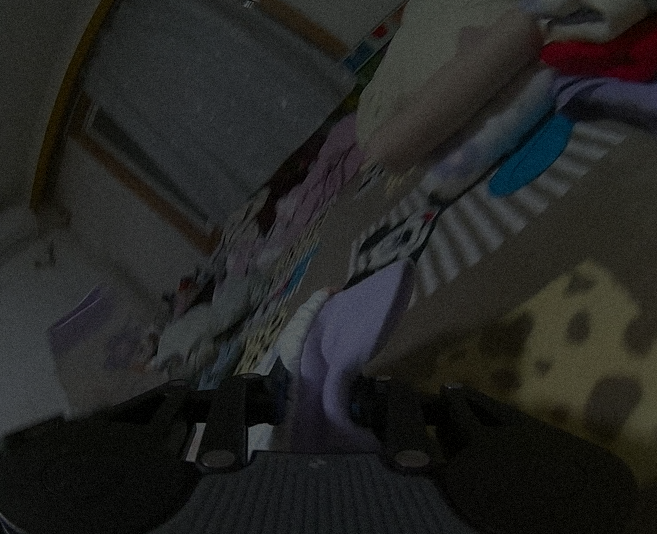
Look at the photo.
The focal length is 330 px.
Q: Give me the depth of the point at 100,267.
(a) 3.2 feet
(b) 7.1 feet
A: (b)
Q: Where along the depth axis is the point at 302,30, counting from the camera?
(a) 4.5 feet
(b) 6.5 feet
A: (a)
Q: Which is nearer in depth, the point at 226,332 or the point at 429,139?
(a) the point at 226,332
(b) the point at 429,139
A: (b)
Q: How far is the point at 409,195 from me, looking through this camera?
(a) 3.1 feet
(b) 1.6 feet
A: (b)
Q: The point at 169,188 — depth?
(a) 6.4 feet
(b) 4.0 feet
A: (a)
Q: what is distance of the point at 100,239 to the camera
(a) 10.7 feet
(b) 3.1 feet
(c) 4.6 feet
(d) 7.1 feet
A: (d)
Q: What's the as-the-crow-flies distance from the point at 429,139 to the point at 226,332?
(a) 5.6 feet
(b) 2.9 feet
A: (b)
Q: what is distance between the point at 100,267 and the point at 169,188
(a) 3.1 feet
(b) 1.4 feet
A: (a)
